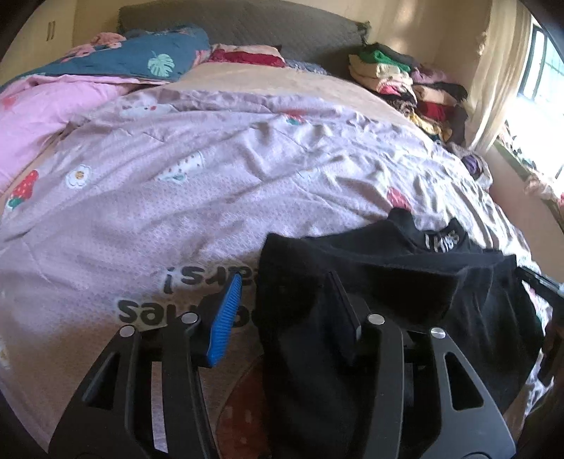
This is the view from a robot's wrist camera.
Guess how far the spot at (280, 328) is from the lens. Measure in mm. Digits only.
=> 118
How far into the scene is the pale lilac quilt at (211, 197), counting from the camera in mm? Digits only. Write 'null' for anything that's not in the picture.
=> 198
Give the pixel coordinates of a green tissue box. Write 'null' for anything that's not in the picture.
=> null
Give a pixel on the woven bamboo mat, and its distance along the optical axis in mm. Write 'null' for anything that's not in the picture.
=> null
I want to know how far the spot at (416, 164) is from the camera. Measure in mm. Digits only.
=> 412
